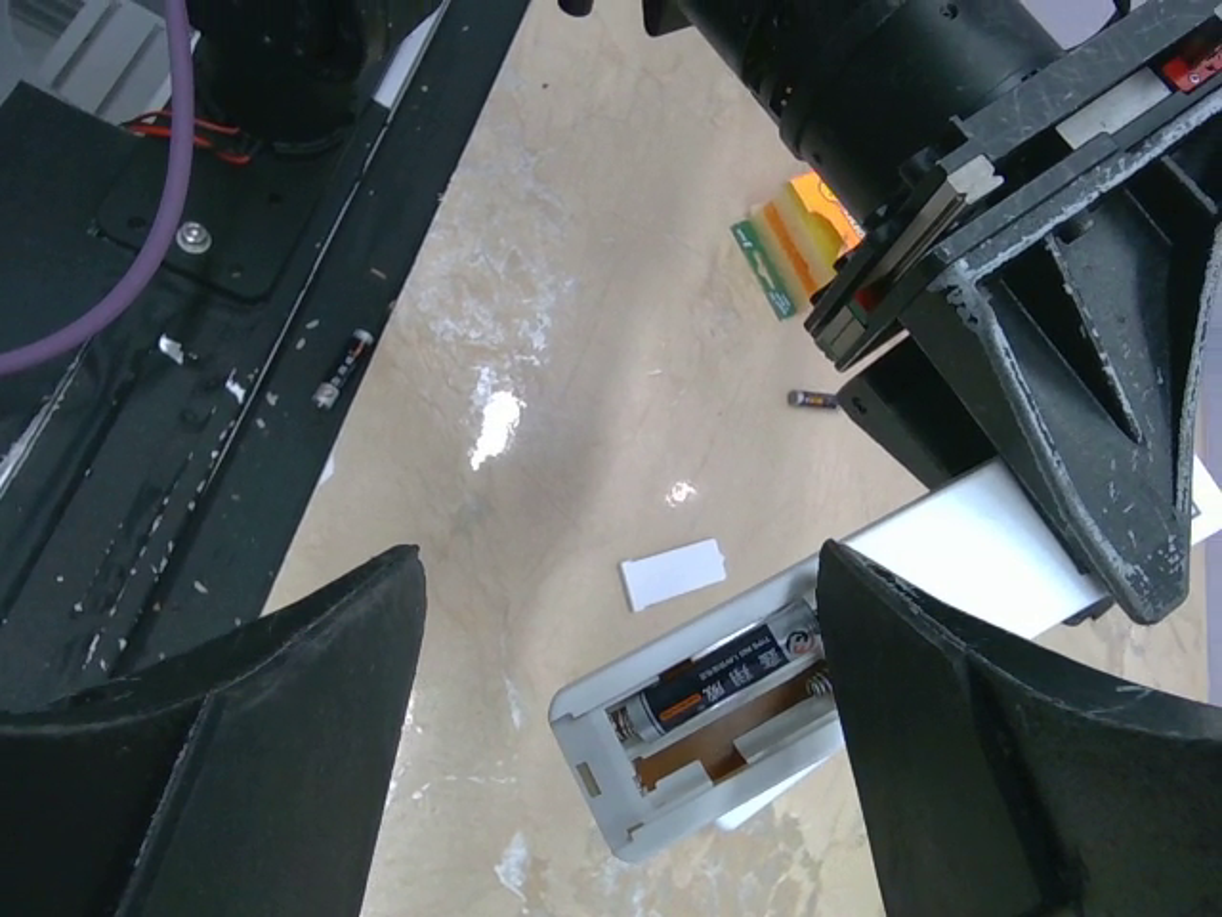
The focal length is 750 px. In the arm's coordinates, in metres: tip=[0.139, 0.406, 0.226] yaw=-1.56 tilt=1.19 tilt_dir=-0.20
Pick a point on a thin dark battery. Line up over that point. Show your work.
Thin dark battery: at (358, 348)
Where the gripper would land: (402, 621)
Offset right in the picture: about -0.030 m
Offset up in the picture: about 0.128 m
Picture right, in the arm's axes = (cos(yaw), sin(yaw)) = (cos(-1.56), sin(-1.56)) = (0.011, -1.000)
Picture up, in the arm's axes = (-sin(yaw), cos(yaw)) = (1.000, 0.011)
Move = offset right * picture right + offset up * picture up = -0.030 * (0.011, -1.000) + 0.128 * (1.000, 0.011) = (0.128, 0.031) m
Goal = tip + move = (0.139, 0.406) + (0.128, 0.031) = (0.267, 0.437) m
Length of the move = sqrt(0.128^2 + 0.031^2) = 0.132 m
Lined up already (within 0.02 m)? 0.132 >= 0.02, so no
